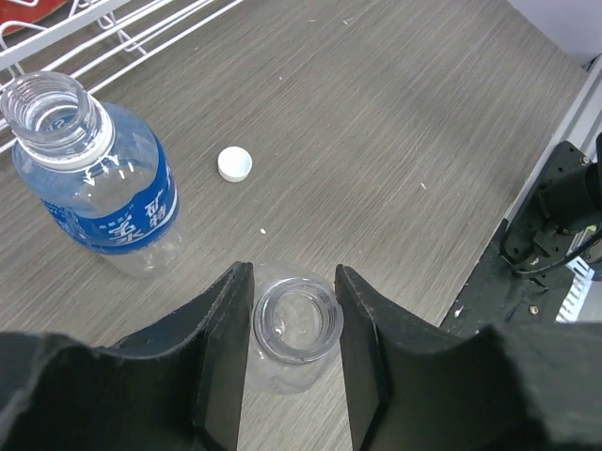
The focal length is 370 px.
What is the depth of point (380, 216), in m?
0.380
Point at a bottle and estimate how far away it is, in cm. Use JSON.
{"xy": [88, 157], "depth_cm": 13.6}
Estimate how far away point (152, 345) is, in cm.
7.0
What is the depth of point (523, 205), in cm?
42.8
